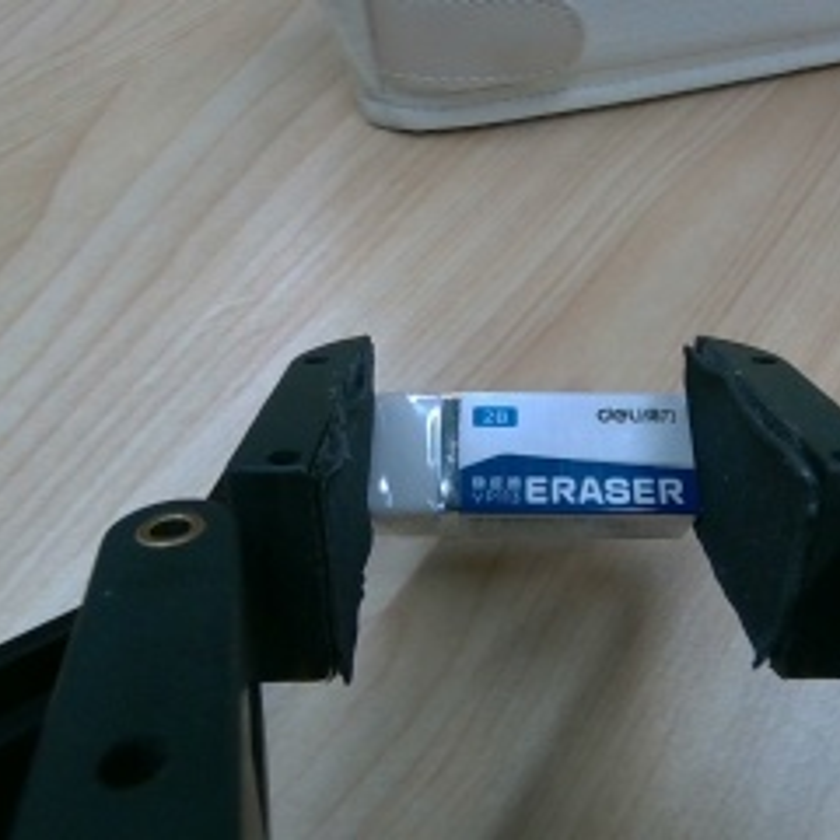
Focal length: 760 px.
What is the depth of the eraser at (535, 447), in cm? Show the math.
Actual span ≈ 1.7 cm
Edges: (535, 393), (535, 533)
Span in the image = 533 - 393 = 140 px
Distance from the camera = focal length · actual span / span in the image = 760 · 1.7 / 140 = 9.2 cm
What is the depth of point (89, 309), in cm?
14.5
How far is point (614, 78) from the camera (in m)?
0.165
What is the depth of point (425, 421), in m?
0.093
